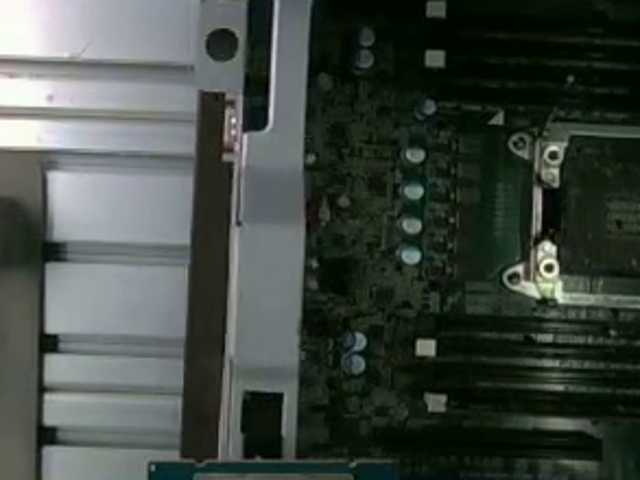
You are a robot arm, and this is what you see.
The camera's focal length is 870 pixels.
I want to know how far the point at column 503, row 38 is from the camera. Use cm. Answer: 36.9
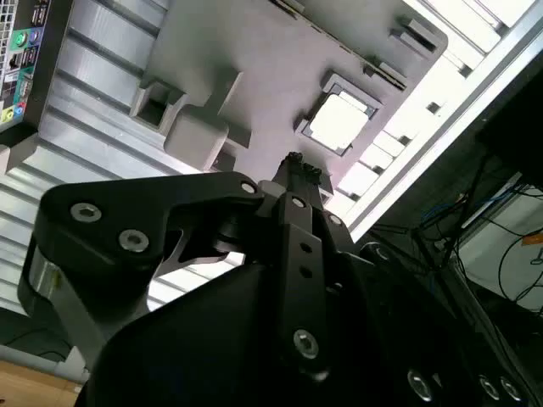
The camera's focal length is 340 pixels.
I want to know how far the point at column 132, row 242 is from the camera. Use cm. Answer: 7.5
